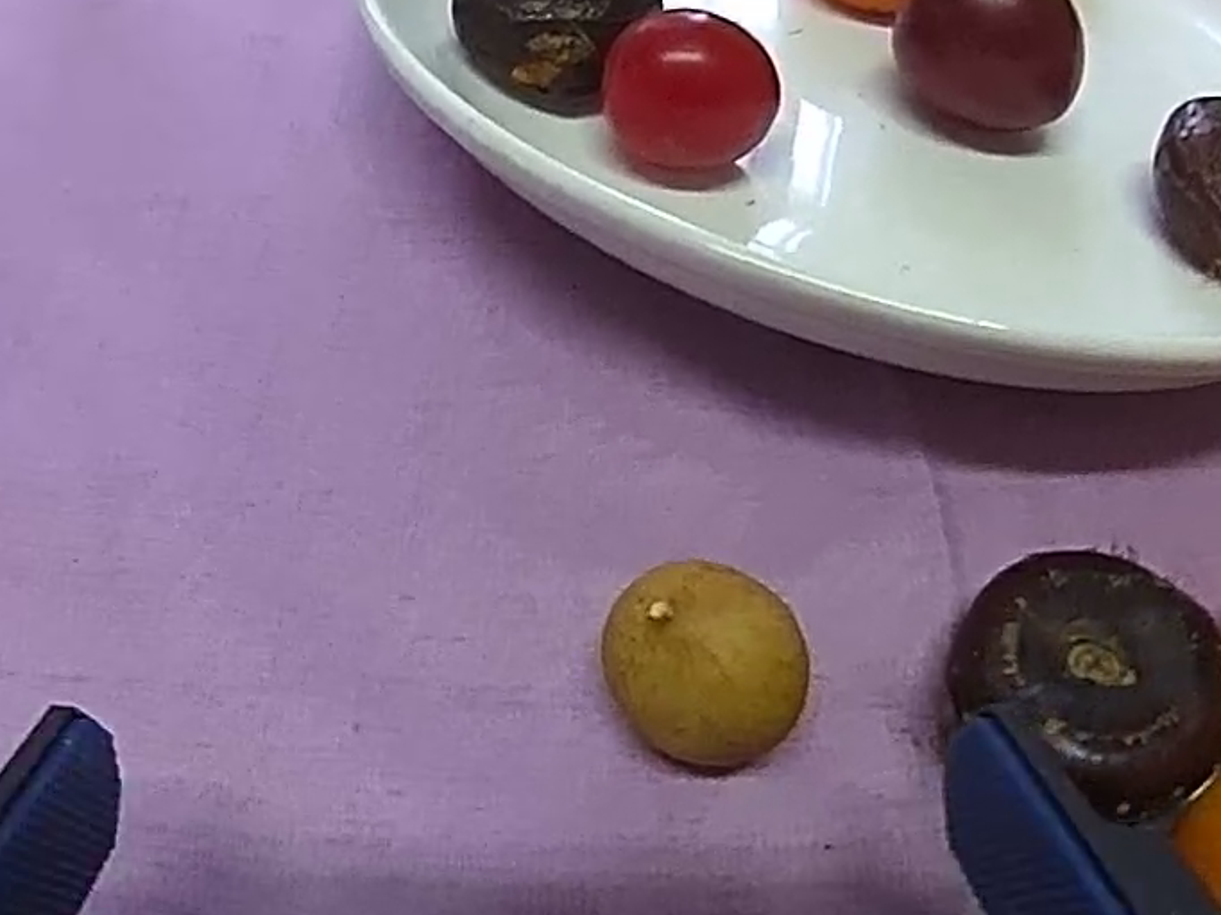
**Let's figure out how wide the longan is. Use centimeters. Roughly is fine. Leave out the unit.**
3

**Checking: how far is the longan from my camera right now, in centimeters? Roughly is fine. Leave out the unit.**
13

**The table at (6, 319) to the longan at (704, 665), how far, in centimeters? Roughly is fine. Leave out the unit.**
14

